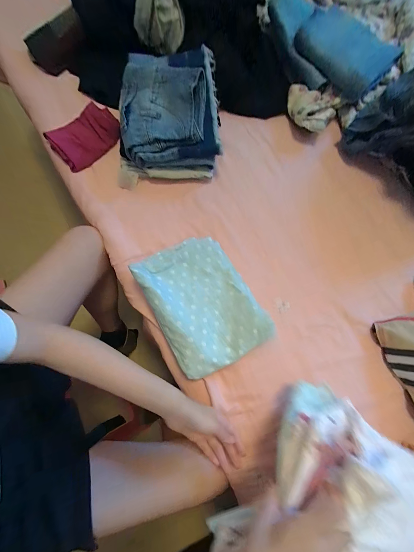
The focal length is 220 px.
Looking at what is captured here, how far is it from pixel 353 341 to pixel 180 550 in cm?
95.4

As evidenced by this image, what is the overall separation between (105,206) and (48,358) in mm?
363

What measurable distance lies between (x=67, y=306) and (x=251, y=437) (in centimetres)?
45.5

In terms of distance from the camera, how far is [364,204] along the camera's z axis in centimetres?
55.7

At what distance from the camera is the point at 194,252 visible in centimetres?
45.9

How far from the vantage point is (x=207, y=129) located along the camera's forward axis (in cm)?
52.9

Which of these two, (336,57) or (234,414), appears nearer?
(234,414)

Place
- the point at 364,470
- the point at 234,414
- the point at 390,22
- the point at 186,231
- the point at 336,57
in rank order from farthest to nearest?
the point at 390,22, the point at 336,57, the point at 186,231, the point at 234,414, the point at 364,470

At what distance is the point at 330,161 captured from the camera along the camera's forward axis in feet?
2.001

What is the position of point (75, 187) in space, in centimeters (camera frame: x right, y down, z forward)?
(-30.4, -19.3, 53.0)

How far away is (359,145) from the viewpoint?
0.582 metres

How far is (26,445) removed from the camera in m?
0.342

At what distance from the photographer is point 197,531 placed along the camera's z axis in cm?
68.2

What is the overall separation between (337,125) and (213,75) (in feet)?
1.185

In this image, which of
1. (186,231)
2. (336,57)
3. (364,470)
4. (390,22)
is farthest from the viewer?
(390,22)

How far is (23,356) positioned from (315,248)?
58.6 cm

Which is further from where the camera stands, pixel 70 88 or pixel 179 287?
pixel 70 88

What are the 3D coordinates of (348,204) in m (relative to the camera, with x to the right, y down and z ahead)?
(0.351, -0.168, 0.556)

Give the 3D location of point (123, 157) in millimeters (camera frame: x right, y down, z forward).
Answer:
(-200, -272, 556)

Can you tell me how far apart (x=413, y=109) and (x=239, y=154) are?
1.209 ft

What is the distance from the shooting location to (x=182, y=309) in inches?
15.47

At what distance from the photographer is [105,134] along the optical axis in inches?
23.01

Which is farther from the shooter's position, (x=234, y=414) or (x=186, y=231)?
(x=186, y=231)
